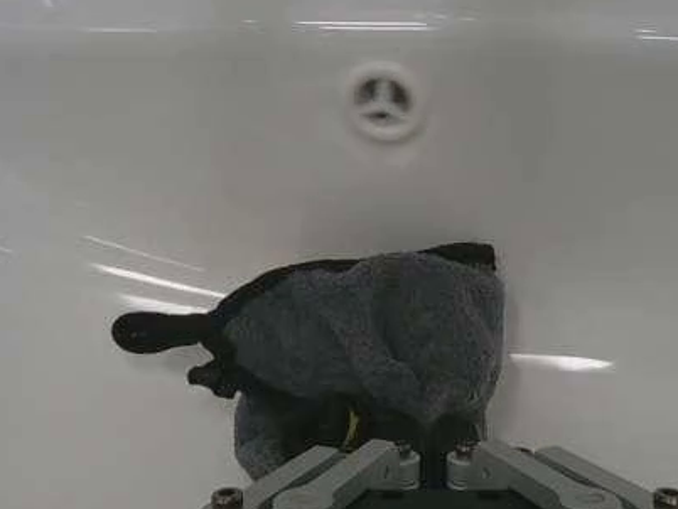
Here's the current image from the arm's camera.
**Question:** Camera distance of the surface at (x=586, y=427)?
**Answer:** 226 mm.

**Question:** Distance of the surface at (x=461, y=21) from camera < 300 mm?
**Answer:** Yes.

**Question:** How far does the surface at (x=267, y=54) lie from the point of view of this shot?
**Answer:** 228 mm.

**Question:** please estimate depth for the surface at (x=414, y=19)
**Answer:** 214 mm.

**Question:** From where this photo was taken, how far away is the surface at (x=375, y=63)?
**Answer:** 219 mm.

